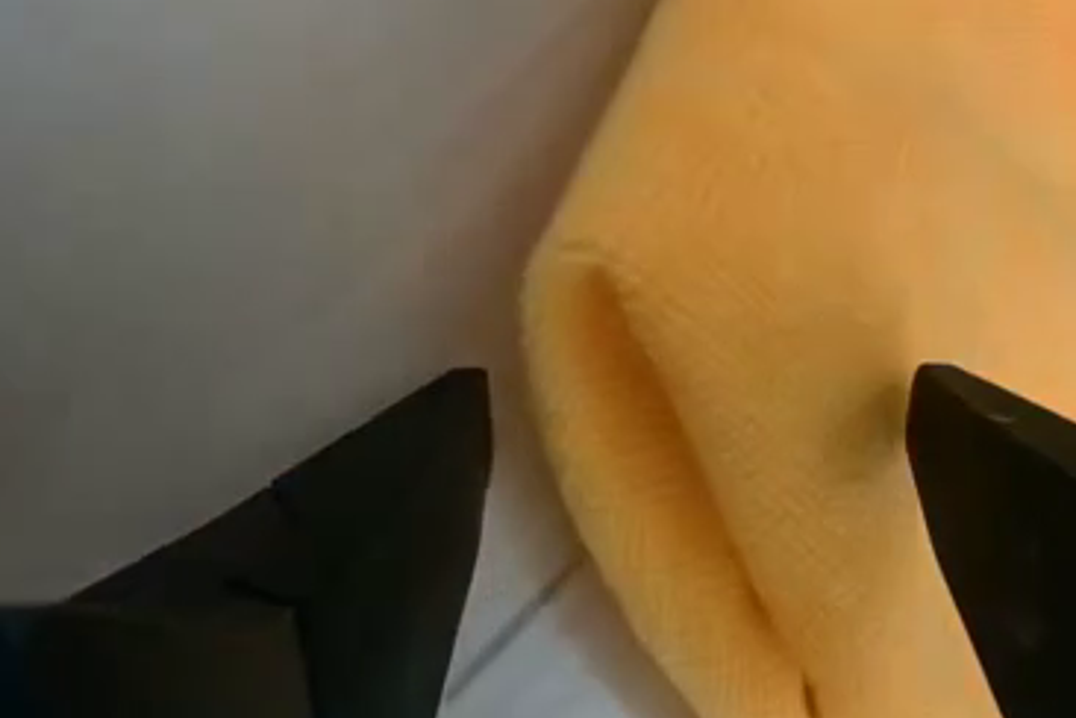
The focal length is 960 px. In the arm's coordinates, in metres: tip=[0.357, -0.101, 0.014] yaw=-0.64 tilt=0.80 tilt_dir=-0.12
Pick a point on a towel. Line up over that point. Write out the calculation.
Towel: pixel (945, 154)
Spot straight below the gripper: (683, 417)
Error right in the image ≈ 0.051 m
Error up in the image ≈ 0.034 m
Image right, in the arm's axes = (cos(yaw), sin(yaw)) = (cos(-0.64), sin(-0.64)) = (0.802, -0.597)
Image up, in the arm's axes = (-sin(yaw), cos(yaw)) = (0.597, 0.802)
Move = error right * image right + error up * image up = 0.051 * (0.802, -0.597) + 0.034 * (0.597, 0.802) = (0.061, -0.003) m
Goal = tip + move = (0.357, -0.101) + (0.061, -0.003) = (0.418, -0.104) m
Length of the move = sqrt(0.061^2 + (-0.003)^2) = 0.061 m
Lined up before moving (within 0.02 m)? 0.061 >= 0.02, so no
